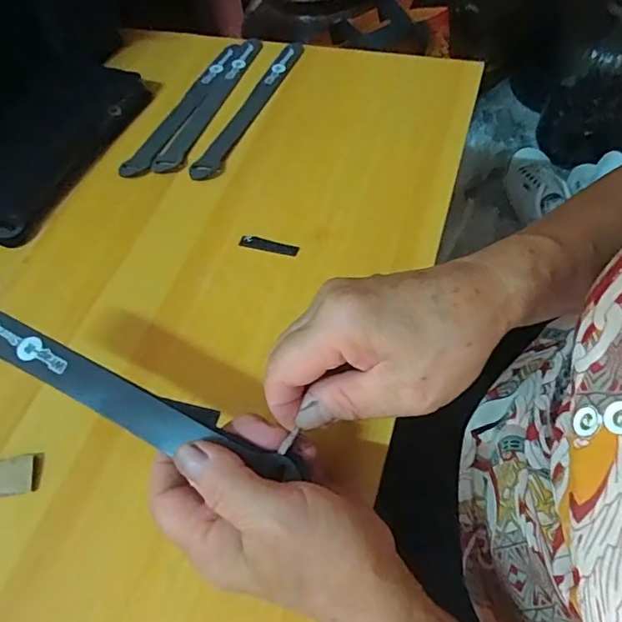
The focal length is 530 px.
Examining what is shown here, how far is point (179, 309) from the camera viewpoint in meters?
0.354

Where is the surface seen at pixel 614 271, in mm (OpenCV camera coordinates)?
(125, -16, 216)

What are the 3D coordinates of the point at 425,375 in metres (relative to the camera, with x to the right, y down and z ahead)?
(0.046, 0.026, 0.213)

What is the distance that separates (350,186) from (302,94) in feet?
0.407

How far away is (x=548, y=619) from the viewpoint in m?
0.255

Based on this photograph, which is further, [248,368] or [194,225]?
[194,225]

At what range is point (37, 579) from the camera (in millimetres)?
274

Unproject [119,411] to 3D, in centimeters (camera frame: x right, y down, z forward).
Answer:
(-9.2, 4.8, 25.3)

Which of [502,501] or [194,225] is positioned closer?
[502,501]

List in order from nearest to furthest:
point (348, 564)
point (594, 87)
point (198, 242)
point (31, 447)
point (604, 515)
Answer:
point (604, 515), point (348, 564), point (31, 447), point (198, 242), point (594, 87)

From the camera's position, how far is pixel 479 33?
1.054 metres

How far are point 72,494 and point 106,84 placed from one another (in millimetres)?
360

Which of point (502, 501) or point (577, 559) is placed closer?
point (577, 559)

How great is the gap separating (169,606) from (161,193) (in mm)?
290

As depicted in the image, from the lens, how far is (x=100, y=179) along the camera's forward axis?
16.79 inches

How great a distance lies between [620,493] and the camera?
0.177 metres

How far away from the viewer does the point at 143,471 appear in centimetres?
28.9

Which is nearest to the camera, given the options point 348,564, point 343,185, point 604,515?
point 604,515

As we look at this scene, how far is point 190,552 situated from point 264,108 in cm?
37.4

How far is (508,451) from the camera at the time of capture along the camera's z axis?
0.286 meters

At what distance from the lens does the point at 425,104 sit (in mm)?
472

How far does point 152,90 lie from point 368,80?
202 millimetres

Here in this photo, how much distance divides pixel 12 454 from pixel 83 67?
348 mm
